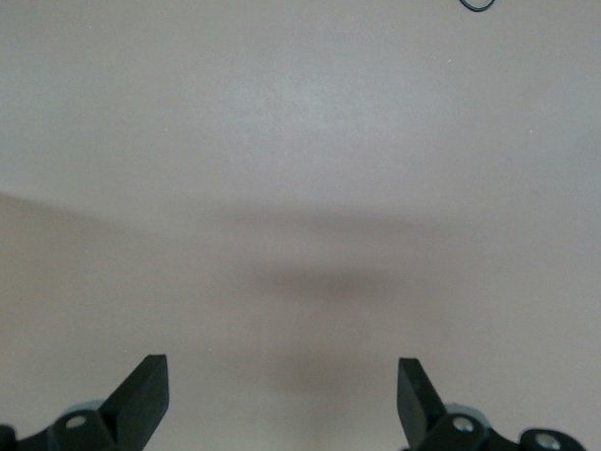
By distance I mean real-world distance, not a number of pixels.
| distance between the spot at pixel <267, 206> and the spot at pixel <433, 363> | 35 cm |
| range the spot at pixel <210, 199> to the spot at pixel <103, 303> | 22 cm |
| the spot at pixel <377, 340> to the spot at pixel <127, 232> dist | 40 cm |
